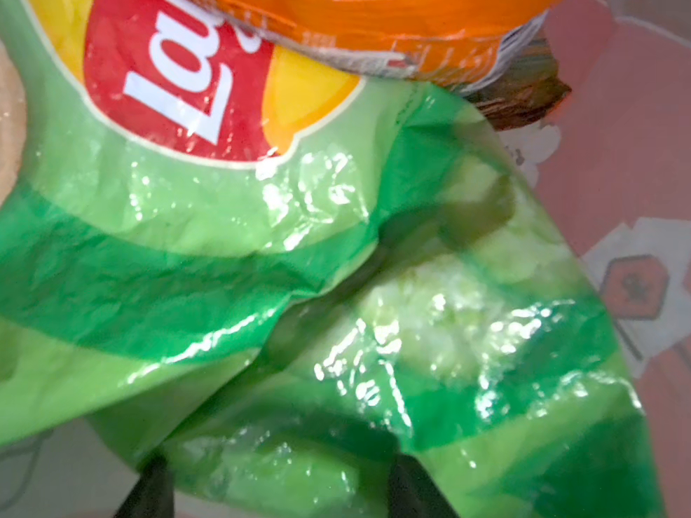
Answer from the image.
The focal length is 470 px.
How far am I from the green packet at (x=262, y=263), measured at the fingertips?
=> About 4.0 centimeters straight-line.
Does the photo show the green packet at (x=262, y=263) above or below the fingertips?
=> The green packet at (x=262, y=263) appears above the fingertips in the photo.
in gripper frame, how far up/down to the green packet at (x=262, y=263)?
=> Go 3.5 centimeters up.
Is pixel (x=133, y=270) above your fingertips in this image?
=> Yes.
